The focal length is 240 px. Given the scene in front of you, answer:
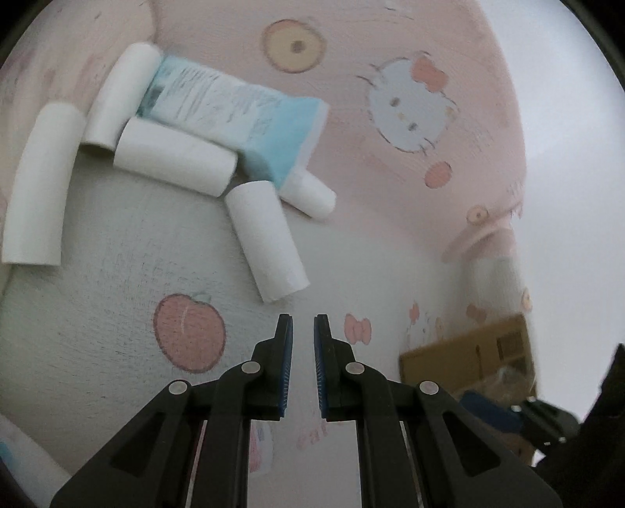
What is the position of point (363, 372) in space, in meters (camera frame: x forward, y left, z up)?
(0.076, -0.018, -0.040)

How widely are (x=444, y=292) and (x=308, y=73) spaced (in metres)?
0.551

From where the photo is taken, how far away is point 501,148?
0.357 m

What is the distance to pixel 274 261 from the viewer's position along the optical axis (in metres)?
0.190

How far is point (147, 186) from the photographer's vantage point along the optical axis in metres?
0.161

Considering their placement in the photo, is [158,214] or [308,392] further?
[308,392]

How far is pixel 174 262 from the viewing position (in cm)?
16.2

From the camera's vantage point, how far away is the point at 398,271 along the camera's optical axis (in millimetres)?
419

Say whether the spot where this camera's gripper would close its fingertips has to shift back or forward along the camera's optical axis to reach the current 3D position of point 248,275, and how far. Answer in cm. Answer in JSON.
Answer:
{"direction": "forward", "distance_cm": 7.5}

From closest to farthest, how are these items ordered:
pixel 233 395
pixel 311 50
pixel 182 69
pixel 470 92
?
pixel 233 395 → pixel 182 69 → pixel 311 50 → pixel 470 92

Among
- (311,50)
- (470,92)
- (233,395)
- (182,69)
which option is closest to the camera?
(233,395)

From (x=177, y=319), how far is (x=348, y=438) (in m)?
0.208

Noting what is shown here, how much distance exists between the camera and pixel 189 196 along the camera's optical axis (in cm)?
18.9

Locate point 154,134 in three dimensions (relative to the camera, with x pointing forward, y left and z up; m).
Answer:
(0.137, 0.118, 0.094)

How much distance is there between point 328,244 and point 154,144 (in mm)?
226

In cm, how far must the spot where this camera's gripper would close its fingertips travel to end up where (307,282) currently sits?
7.1

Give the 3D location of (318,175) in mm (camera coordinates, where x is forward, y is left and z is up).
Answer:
(325, -11, 117)

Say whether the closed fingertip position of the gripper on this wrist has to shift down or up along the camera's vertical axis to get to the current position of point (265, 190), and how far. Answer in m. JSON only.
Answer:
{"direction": "up", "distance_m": 0.093}

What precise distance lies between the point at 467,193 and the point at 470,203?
0.040m

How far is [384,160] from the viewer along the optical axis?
347mm

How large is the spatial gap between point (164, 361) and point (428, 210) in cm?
51.0

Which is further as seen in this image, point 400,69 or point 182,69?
point 400,69

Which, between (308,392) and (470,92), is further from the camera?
(470,92)

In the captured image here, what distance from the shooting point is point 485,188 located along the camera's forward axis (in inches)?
17.57

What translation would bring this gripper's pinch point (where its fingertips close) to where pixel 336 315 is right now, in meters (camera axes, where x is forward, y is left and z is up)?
(0.132, -0.029, -0.029)

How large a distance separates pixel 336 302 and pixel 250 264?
116mm

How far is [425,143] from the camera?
0.338 m
